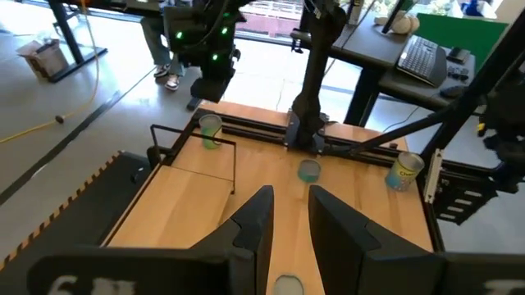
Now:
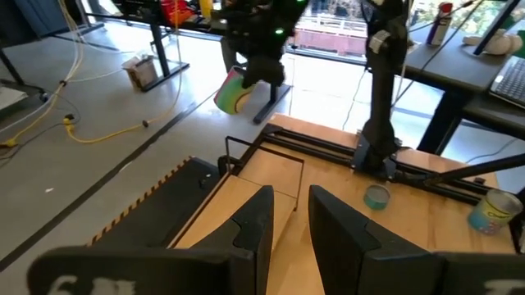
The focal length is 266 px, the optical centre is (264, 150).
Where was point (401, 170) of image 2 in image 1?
[329, 143]
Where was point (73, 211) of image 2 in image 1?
out of view
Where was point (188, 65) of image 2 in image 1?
[105, 50]
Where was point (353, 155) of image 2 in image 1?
[285, 133]
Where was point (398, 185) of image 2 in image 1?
[327, 157]
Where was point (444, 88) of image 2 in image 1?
[362, 65]
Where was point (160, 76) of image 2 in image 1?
[71, 64]
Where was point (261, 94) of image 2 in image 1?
[192, 79]
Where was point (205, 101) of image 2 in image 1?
[131, 90]
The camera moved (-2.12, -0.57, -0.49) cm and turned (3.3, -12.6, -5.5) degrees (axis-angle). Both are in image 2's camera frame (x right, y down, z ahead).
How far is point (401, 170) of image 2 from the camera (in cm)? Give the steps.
Same point in image 1: (329, 143)
Lens distortion: small
Corrected for the turn = (329, 143) rotated by (-3.3, 12.6, 5.5) degrees = (395, 168)
Parallax in x = 395 - 401 = -6 px, too small to triangulate
Depth ~ 80.7 cm
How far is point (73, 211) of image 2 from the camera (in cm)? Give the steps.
Same point in image 1: out of view, so can't triangulate
Depth ~ 173.9 cm
